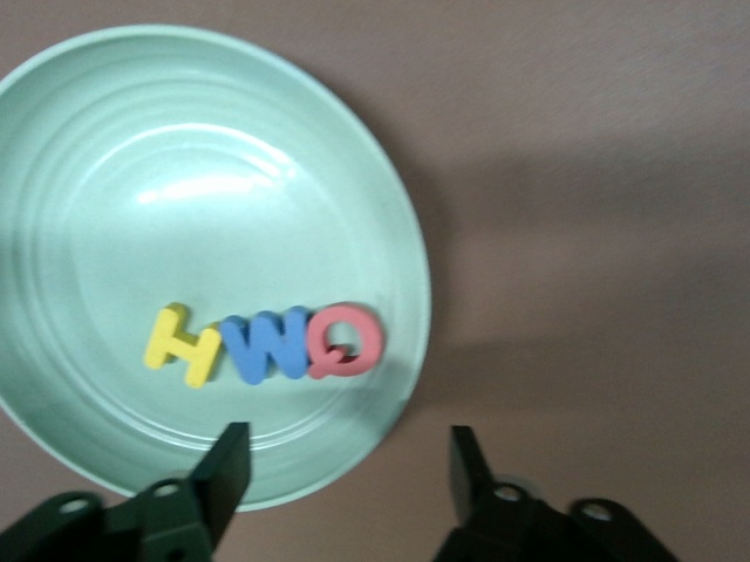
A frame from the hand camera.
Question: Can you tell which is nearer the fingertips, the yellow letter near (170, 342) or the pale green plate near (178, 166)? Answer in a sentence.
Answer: The yellow letter — that one's closer.

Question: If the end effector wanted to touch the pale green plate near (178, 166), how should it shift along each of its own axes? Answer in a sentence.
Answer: It's 73 mm to the left, 110 mm up and 34 mm forward.

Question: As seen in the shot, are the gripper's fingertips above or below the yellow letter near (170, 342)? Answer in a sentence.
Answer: The gripper's fingertips appear below the yellow letter near (170, 342) in the shot.

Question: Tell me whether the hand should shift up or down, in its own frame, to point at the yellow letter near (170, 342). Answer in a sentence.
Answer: In the gripper's frame, pointing straight at the yellow letter near (170, 342) requires the gripper to move up.

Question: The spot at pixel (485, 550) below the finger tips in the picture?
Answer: Yes.

